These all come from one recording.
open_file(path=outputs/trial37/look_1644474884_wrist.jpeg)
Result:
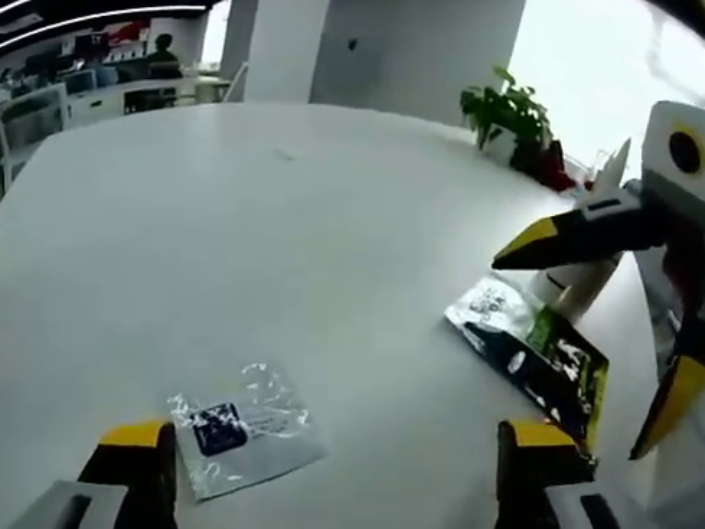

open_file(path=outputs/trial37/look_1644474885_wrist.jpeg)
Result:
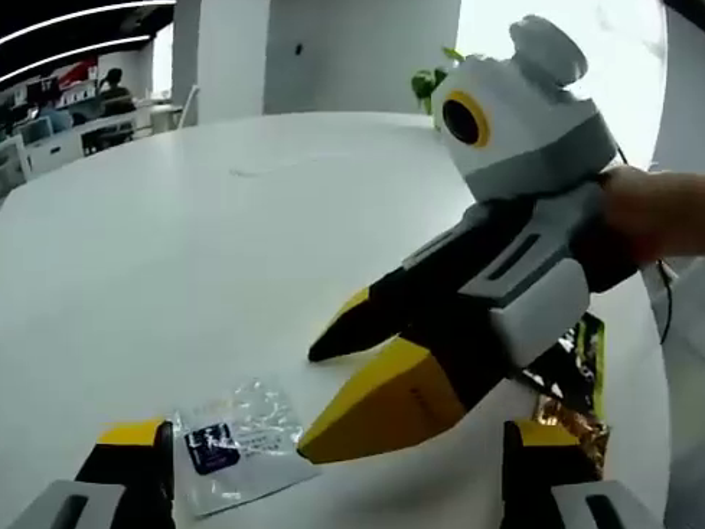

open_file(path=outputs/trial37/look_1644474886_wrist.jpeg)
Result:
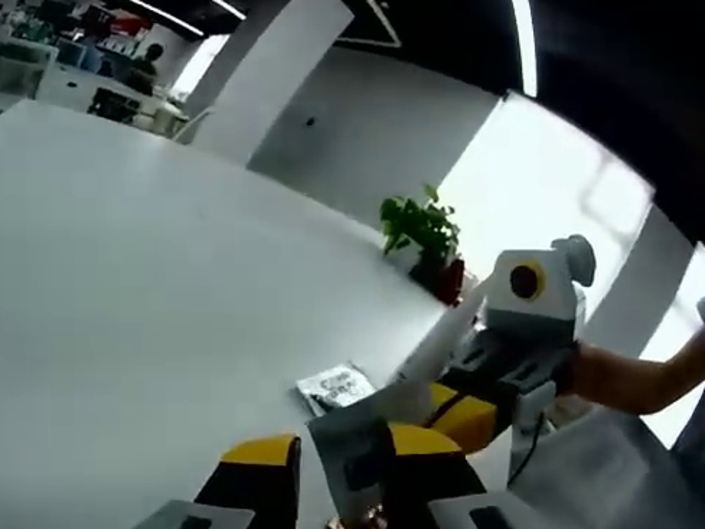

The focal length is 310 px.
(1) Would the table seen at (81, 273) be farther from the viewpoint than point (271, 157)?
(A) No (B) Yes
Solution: (A) No
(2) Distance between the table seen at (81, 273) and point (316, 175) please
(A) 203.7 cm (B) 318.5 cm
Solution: (B) 318.5 cm
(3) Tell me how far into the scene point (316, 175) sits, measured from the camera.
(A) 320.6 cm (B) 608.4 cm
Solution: (A) 320.6 cm
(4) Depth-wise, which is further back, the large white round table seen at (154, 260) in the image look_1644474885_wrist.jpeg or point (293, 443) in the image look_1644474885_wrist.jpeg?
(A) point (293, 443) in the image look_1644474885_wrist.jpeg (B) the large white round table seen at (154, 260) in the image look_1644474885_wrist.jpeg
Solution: (B) the large white round table seen at (154, 260) in the image look_1644474885_wrist.jpeg
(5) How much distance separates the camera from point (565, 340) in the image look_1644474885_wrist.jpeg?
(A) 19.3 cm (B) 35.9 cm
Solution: (A) 19.3 cm
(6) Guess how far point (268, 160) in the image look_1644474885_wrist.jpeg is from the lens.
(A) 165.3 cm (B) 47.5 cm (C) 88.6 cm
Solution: (B) 47.5 cm
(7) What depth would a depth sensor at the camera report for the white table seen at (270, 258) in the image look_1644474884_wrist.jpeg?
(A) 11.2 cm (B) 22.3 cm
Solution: (B) 22.3 cm
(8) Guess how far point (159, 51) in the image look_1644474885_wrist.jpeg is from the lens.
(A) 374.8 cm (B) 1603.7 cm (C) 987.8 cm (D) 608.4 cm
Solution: (A) 374.8 cm
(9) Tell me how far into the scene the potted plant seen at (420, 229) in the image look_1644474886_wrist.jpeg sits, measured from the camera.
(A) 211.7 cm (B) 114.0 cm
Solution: (B) 114.0 cm
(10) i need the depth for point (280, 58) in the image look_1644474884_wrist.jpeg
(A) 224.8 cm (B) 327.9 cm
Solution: (A) 224.8 cm
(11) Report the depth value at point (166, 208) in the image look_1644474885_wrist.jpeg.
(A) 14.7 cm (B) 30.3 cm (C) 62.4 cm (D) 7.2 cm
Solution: (B) 30.3 cm
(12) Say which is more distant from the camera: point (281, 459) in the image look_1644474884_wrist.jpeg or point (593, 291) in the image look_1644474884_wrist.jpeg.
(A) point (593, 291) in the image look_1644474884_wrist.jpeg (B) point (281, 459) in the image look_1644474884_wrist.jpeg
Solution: (A) point (593, 291) in the image look_1644474884_wrist.jpeg
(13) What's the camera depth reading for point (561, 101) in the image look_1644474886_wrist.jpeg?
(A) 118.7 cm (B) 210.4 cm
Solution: (B) 210.4 cm
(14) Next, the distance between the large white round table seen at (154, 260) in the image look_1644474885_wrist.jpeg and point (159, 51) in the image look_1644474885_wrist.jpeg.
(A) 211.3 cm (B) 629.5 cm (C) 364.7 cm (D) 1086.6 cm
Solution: (B) 629.5 cm
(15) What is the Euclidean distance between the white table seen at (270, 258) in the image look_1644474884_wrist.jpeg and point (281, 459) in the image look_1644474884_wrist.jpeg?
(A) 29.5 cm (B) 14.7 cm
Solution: (B) 14.7 cm
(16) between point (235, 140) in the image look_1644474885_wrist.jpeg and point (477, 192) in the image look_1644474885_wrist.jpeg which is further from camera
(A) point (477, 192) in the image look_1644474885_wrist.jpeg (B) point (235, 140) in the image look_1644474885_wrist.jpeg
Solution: (B) point (235, 140) in the image look_1644474885_wrist.jpeg
